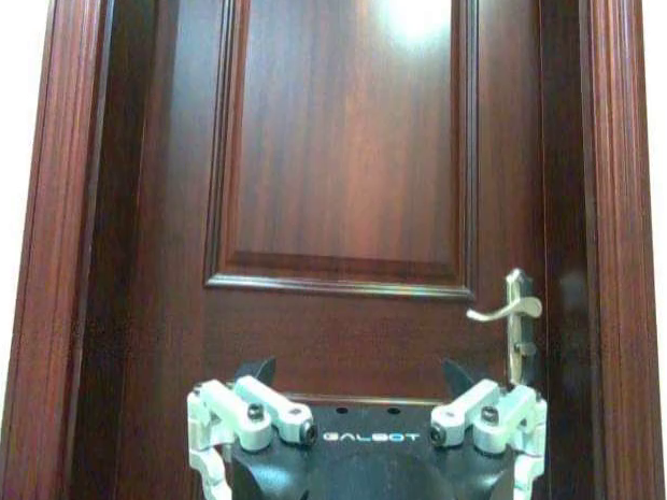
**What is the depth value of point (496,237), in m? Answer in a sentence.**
In camera coordinates, point (496,237) has a depth of 0.576 meters.

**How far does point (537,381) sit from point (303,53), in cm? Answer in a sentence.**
In the real scene, point (303,53) and point (537,381) are separated by 55.3 centimeters, point to point.

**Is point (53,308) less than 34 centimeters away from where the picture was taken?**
no

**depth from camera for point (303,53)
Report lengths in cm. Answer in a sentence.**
Along the camera's viewing axis, point (303,53) is 59.8 centimeters out.

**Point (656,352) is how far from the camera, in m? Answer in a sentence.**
Point (656,352) has a depth from the camera of 0.443 meters.

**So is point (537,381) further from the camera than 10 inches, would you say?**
yes

